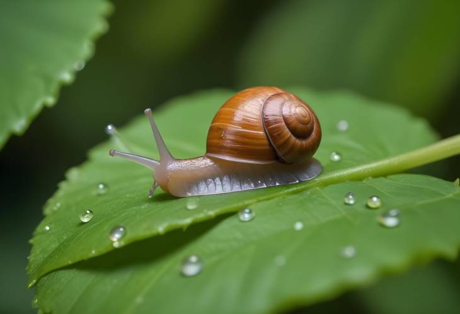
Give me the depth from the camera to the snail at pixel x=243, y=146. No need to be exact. 6 inches.
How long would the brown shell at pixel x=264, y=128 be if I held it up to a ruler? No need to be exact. 1 inch.
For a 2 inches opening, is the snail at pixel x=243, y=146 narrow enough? Yes.
